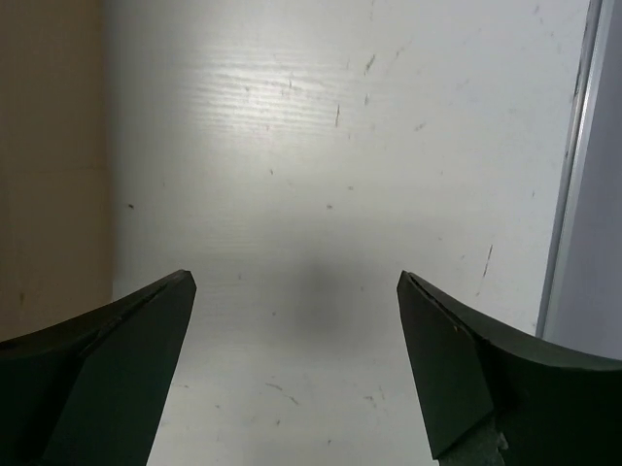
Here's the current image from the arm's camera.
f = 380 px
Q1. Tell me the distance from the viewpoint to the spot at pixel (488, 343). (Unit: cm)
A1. 8.1

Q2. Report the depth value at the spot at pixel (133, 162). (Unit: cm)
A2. 27.9

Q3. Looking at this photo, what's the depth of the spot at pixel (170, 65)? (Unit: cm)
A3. 27.0

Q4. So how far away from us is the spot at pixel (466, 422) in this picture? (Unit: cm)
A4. 8.7

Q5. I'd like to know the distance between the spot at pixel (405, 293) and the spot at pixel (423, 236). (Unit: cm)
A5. 18.4

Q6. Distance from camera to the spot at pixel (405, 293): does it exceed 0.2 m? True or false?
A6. false

